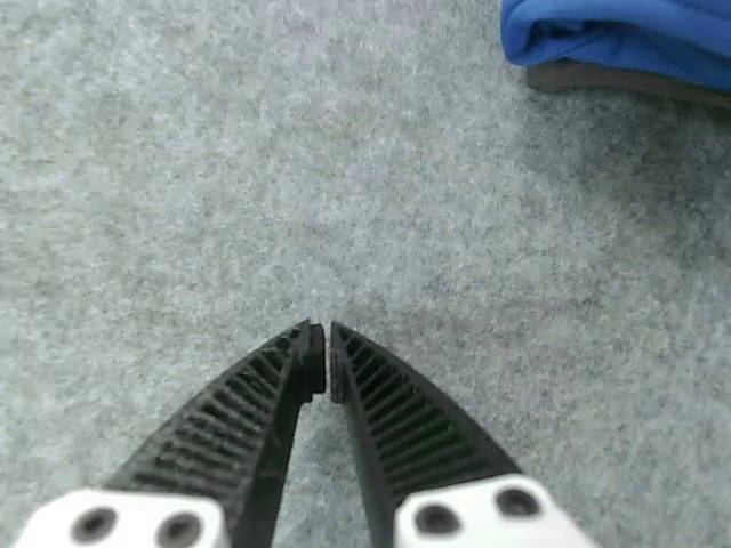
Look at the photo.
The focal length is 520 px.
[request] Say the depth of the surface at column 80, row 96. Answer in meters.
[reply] It's about 0.133 m away.
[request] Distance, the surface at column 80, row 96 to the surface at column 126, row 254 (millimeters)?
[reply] Approximately 42 mm.
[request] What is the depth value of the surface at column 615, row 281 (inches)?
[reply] Approximately 5.6 in.
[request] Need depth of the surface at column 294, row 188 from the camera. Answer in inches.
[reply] 5.3 in or so.
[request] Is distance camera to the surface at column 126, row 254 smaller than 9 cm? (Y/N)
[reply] N
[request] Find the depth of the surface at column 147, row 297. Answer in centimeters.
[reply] It's roughly 13.2 cm from the lens.
